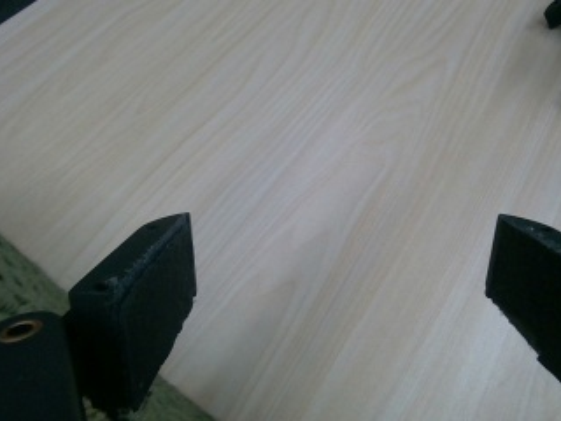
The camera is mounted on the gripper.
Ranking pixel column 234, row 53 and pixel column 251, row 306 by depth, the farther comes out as pixel column 234, row 53.
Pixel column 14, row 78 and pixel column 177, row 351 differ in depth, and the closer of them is pixel column 177, row 351.
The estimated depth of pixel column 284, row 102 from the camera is 315 mm.
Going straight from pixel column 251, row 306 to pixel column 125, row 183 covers 134 mm.
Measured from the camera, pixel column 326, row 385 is 222 mm away.
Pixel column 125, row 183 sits 291 mm from the camera.
